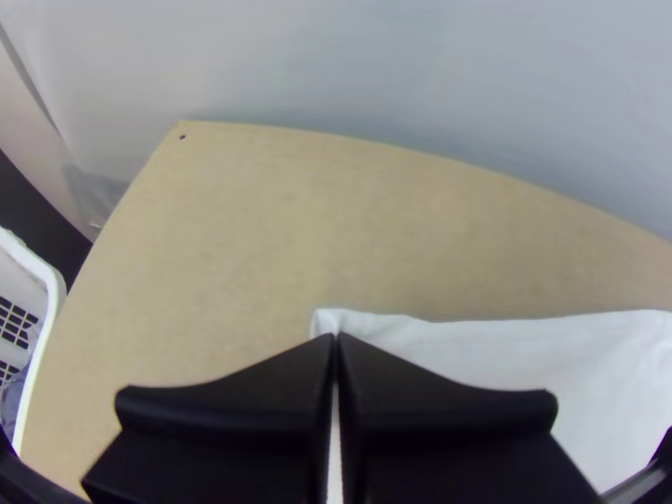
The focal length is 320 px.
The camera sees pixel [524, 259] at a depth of 20.6 cm.
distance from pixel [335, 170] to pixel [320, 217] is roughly 4.8 cm
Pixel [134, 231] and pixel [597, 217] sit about 41.4 cm from each other.
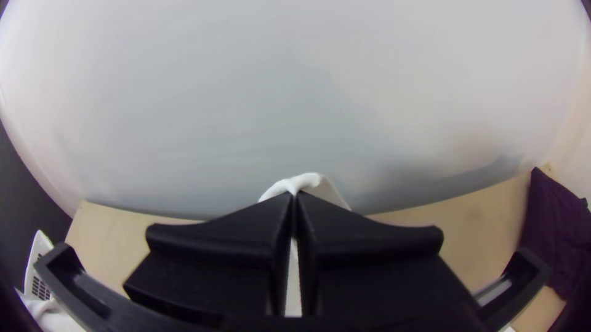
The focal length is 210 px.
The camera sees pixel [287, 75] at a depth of 19.4 cm.
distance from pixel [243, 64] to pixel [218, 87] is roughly 3.7 cm
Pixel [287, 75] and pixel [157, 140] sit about 19.4 cm from each other.
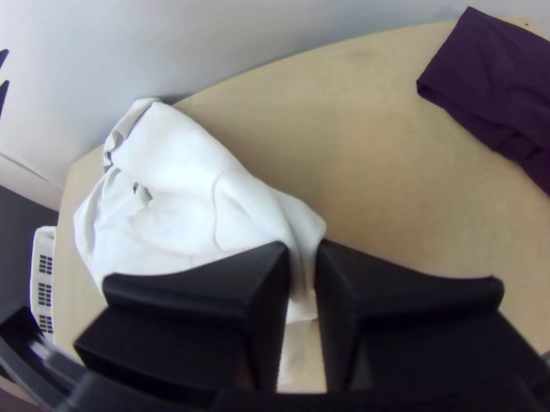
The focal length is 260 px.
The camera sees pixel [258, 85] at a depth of 35.2 cm.
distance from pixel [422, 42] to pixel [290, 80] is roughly 19.0 cm
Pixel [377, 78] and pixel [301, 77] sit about 10.4 cm from each other.
